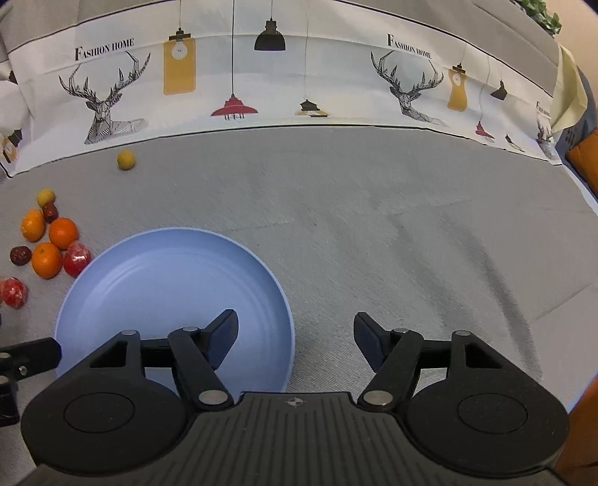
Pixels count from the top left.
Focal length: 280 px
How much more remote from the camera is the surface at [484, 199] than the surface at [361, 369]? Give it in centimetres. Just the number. 16.5
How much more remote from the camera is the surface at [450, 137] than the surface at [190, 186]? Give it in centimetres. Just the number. 18.1
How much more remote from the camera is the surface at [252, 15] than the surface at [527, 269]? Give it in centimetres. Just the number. 8.5
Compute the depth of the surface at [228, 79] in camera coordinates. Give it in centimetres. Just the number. 43.3
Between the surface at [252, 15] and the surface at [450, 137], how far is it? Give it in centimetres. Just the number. 46.4
